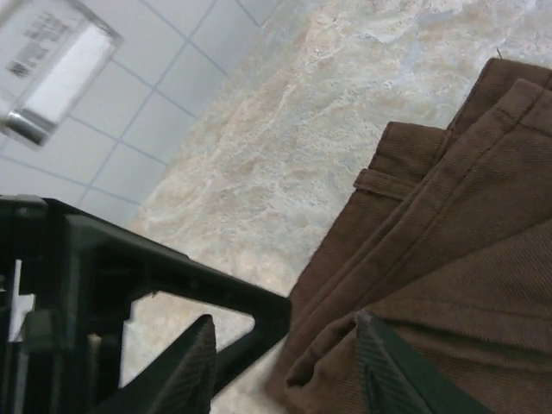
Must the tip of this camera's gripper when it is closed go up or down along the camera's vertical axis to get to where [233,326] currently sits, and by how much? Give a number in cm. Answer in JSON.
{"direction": "down", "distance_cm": 5.4}

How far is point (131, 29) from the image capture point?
1.100 feet

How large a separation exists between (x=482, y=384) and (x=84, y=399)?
140 millimetres

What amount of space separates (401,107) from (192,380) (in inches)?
8.53

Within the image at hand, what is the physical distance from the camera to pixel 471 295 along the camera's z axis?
14.2cm

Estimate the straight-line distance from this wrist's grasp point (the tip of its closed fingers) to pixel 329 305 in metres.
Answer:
0.080

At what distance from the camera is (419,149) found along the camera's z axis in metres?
0.187

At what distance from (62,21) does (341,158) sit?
18.4 cm

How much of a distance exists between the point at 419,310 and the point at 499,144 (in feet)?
0.311

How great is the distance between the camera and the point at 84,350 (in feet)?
0.219

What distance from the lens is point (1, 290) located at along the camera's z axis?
0.322 feet

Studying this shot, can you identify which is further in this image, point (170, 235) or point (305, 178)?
point (170, 235)

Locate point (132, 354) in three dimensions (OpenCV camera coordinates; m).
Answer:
(-0.133, 0.133, 0.304)

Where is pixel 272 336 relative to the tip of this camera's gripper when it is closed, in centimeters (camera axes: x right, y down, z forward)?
(-0.4, 1.0, 2.2)

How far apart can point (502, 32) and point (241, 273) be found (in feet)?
0.784

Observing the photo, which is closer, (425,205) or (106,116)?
(425,205)

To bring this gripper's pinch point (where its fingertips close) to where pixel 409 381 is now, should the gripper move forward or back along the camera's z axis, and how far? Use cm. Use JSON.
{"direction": "back", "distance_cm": 3.6}

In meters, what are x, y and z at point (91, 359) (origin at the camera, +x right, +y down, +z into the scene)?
(-0.039, 0.031, 0.069)

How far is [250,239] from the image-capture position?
10.63 inches

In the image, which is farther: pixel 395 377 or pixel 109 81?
pixel 109 81

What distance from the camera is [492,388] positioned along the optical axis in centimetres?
13.2

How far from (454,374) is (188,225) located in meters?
0.243

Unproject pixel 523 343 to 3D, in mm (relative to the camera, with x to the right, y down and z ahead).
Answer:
(94, 52, 129)

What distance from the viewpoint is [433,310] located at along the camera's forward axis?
0.473 ft

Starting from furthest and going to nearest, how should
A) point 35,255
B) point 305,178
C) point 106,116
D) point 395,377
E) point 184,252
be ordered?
point 106,116 > point 184,252 > point 305,178 > point 35,255 > point 395,377

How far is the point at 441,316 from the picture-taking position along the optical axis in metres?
0.142

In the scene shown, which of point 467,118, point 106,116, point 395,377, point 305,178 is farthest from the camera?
point 106,116
